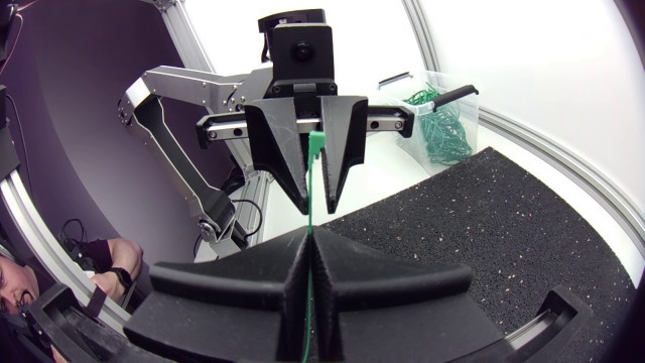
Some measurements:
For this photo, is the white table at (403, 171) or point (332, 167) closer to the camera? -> Should be point (332, 167).
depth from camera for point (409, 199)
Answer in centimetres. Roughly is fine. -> I'd estimate 42 cm.
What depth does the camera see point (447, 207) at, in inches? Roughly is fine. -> Close to 14 in.
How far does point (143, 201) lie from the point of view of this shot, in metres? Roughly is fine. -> Somewhere near 1.34 m.
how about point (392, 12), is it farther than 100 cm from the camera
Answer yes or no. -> no
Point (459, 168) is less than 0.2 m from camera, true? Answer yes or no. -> no
